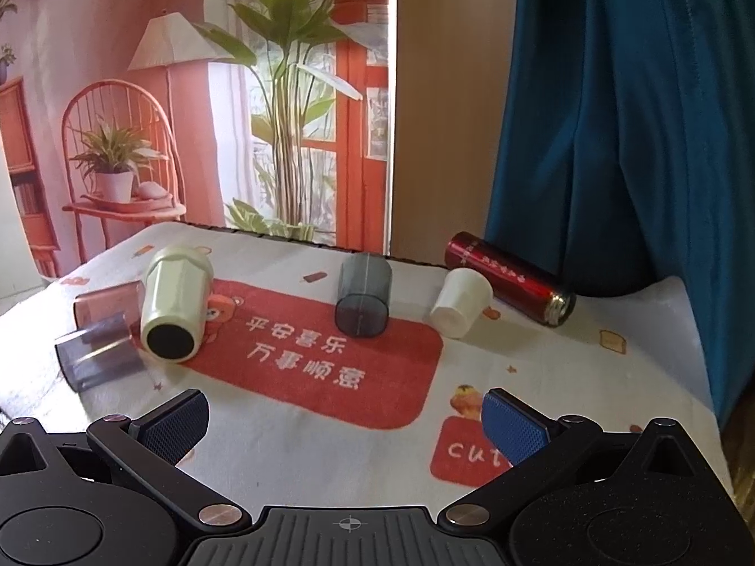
<question>Does the dark grey cup at <363, 297> exceed the width that fits between gripper fingers opened to 2 inches? (yes/no)</question>
<answer>Yes</answer>
<question>If the dark grey cup at <363, 297> stays put, which way does the cream faceted cup at <175, 302> go to reach it, right or left?</question>
<answer>Right</answer>
<question>Seen from the wrist camera, is moving the cream faceted cup at <175, 302> toward the small white paper cup at <461, 302> a move to the right or to the left?</question>
<answer>Right</answer>
<question>Someone wants to drag the dark grey cup at <363, 297> to the red metal bottle. Do they drag it right or left in the picture?</question>
<answer>Right</answer>
